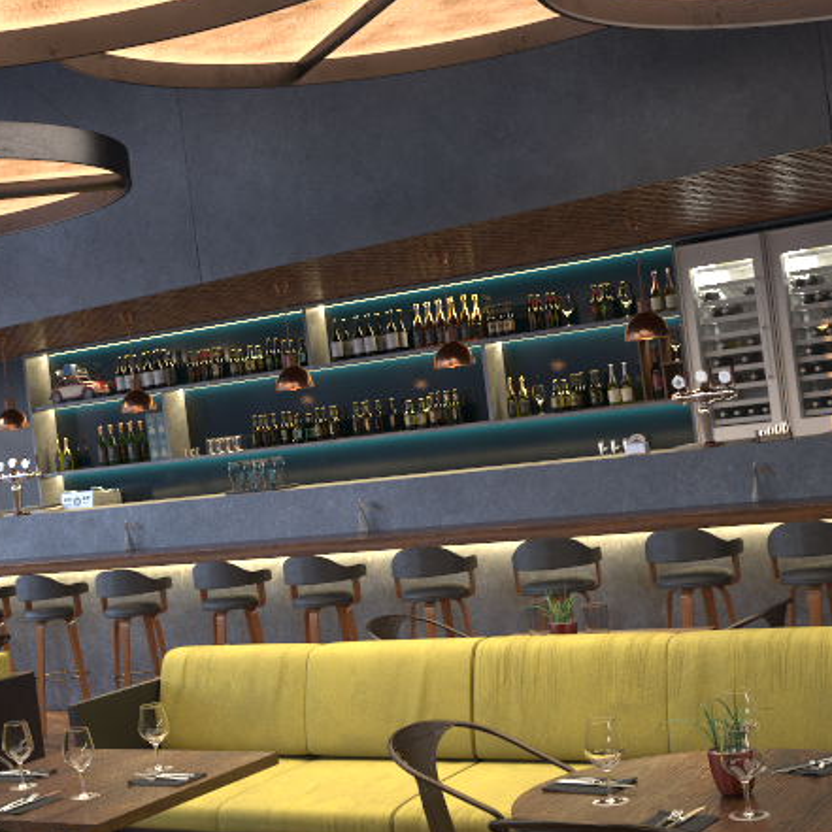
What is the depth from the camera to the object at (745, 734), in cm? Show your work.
Edge pixels: (748, 690), (751, 767)
True span across the view ≈ 20.1 cm
Span in the image = √((751 - 748)² + (767 - 690)²) = 77 px
Focal length ≈ 1670 px
Depth = focal length × true span / span in the image = 1670 × 20.1 / 77 = 435.9 cm
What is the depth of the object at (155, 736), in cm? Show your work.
Edge pixels: (154, 702), (154, 774)
True span across the view ≈ 23.0 cm
Span in the image = 774 - 702 = 72 px
Depth = focal length × true span / span in the image = 1670 × 23.0 / 72 = 533.5 cm
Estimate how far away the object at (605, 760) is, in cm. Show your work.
Edge pixels: (598, 716), (611, 805)
True span across the view ≈ 22.6 cm
Span in the image = √((611 - 598)² + (805 - 716)²) = 90 px
Depth = focal length × true span / span in the image = 1670 × 22.6 / 90 = 419.4 cm
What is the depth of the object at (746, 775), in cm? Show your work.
Edge pixels: (743, 723), (753, 821)
True span across the view ≈ 22.9 cm
Span in the image = √((753 - 743)² + (821 - 723)²) = 99 px
Depth = focal length × true span / span in the image = 1670 × 22.9 / 99 = 386.3 cm
